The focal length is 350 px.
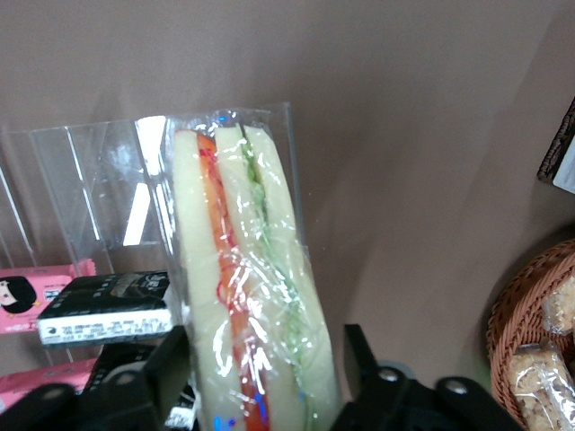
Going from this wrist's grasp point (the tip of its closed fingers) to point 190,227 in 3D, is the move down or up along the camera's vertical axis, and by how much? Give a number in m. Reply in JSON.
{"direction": "up", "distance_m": 0.049}

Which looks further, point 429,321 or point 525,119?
point 429,321

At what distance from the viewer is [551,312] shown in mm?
377

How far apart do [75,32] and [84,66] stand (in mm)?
26

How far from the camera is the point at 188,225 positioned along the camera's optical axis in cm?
14.0

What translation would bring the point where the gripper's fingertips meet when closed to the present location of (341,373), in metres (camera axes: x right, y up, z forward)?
(0.071, -0.139, 0.265)

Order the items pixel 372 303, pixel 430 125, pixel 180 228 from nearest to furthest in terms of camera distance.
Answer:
1. pixel 180 228
2. pixel 430 125
3. pixel 372 303

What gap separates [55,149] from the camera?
30.1cm

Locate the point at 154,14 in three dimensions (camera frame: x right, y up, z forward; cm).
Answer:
(-11.2, 16.6, 28.2)

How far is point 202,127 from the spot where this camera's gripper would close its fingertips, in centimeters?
10.2

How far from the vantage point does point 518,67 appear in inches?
13.23

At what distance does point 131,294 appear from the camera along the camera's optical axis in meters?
0.213

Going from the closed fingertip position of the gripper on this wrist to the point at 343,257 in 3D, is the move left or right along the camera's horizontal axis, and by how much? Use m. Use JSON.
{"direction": "right", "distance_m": 0.066}

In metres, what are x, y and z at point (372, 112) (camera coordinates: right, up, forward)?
(0.077, 0.099, 0.330)

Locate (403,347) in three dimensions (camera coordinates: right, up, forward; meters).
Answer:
(0.137, -0.159, 0.418)

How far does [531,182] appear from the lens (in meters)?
0.376

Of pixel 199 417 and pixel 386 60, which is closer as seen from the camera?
pixel 199 417

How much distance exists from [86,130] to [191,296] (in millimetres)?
248

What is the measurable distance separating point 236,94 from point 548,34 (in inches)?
11.98

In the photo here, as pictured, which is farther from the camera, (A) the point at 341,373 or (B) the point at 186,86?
(A) the point at 341,373

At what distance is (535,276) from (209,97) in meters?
0.383

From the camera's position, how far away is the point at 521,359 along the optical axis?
400 millimetres

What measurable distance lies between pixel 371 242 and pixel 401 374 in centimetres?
27.5

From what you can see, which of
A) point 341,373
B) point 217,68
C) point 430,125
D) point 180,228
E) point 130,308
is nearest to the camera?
point 180,228

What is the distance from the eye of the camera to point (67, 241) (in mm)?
325

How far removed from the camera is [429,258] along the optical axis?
38.7 centimetres

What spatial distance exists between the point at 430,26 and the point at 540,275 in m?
0.275
